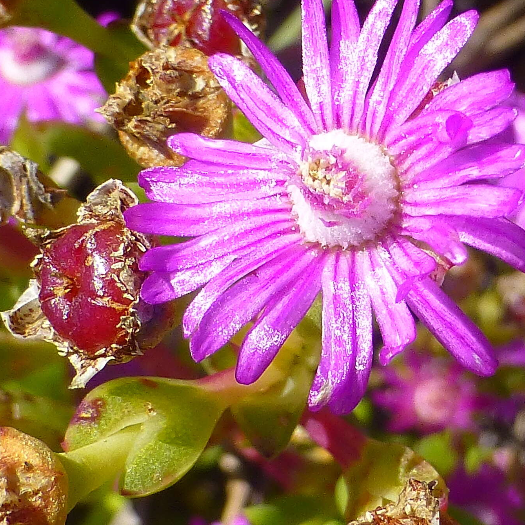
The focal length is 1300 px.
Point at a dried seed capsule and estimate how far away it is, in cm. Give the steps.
Position in the image: (91, 289)
Opposite edges: (76, 385), (107, 181)
Size in the image = √((107 − 76)² + (385 − 181)²) = 206 px
Real size ≈ 1.4 cm
Depth = focal length × real size / size in the image = 1300 × 1.4 / 206 = 8.8 cm
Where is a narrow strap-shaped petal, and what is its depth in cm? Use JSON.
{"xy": [315, 48], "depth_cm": 9.0}
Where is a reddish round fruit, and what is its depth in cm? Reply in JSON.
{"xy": [91, 284], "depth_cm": 8.6}
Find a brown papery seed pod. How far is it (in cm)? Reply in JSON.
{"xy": [167, 104], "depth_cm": 9.1}
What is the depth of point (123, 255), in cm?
8.7
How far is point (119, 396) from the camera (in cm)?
9.2
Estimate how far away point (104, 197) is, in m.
0.090
